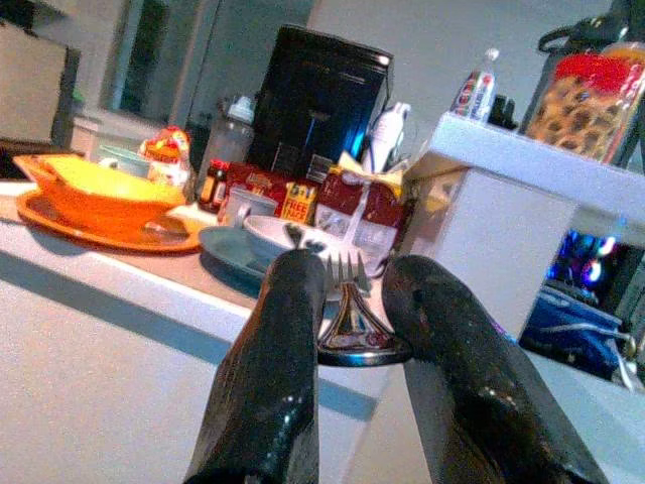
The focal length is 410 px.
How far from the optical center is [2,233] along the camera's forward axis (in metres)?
0.412

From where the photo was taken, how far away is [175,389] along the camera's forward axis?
0.414 m

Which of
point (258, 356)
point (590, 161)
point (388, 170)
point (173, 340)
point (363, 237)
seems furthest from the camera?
point (388, 170)

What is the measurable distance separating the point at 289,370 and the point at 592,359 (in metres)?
1.089

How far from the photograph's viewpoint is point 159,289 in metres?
0.387

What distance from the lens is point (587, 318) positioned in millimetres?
903

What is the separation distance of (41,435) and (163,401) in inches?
6.53

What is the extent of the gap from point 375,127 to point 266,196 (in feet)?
1.069

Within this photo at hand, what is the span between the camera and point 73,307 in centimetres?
41.9

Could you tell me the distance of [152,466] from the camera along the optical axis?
435mm

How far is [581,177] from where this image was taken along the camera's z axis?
31.5cm

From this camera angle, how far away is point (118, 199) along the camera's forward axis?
412 millimetres

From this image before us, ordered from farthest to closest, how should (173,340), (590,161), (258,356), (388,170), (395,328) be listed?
(388,170) > (173,340) > (590,161) > (395,328) > (258,356)

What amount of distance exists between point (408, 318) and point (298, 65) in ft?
2.958

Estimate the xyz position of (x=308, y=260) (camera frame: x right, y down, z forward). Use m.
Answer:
(-0.003, 0.005, 0.096)

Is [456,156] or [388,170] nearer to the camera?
[456,156]

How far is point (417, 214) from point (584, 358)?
63.8cm

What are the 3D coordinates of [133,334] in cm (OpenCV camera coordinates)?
(-19.1, 9.8, 41.2)

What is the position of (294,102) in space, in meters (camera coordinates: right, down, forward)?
(-0.059, -0.300, 0.904)

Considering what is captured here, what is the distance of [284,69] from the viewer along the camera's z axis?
2.953 feet

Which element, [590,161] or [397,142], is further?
[397,142]

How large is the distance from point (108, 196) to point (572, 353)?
100.6 centimetres
